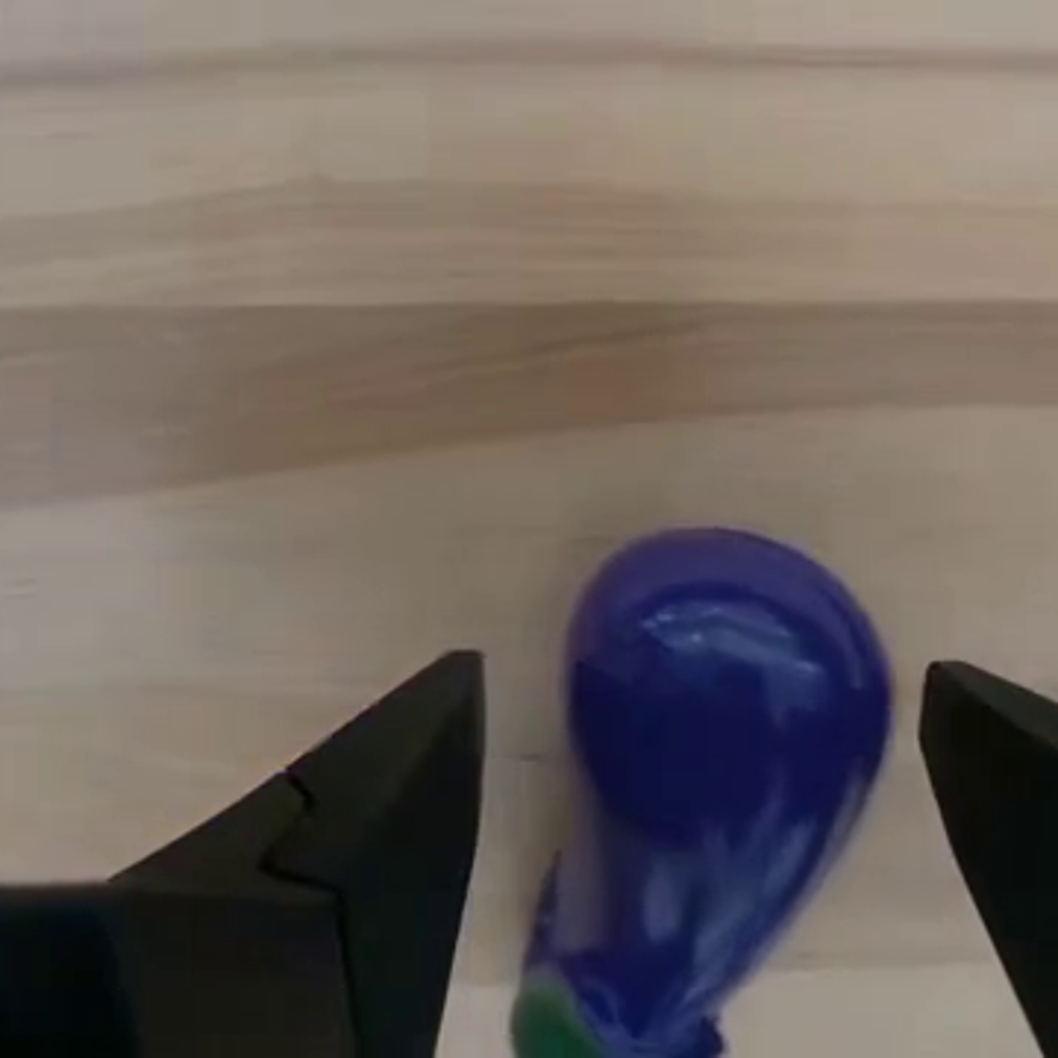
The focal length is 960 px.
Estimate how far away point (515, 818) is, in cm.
12.6
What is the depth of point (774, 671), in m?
0.097
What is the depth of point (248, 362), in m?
0.112
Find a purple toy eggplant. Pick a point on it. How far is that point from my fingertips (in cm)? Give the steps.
Where the fingertips would meet: at (701, 703), depth ≈ 10.9 cm
Purple toy eggplant: at (727, 671), depth ≈ 9.7 cm
Ahead = object depth − fingertip depth = 9.7 − 10.9 = -1.2 cm
Right of the fingertips ≈ 0.1 cm
Down from the fingertips ≈ -0.5 cm
Total distance = √(ahead² + right² + down²) = √((-1.2)² + 0.1² + (-0.5)²) = 1.3 cm
